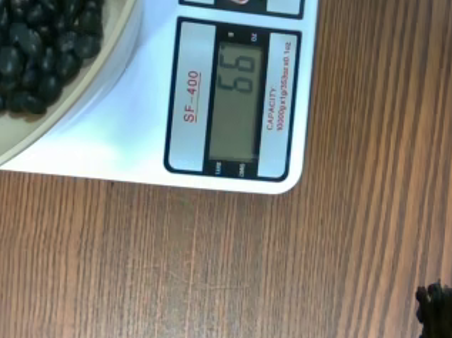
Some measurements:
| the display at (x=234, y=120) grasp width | 0.8 in |
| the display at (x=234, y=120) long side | 2.0 in |
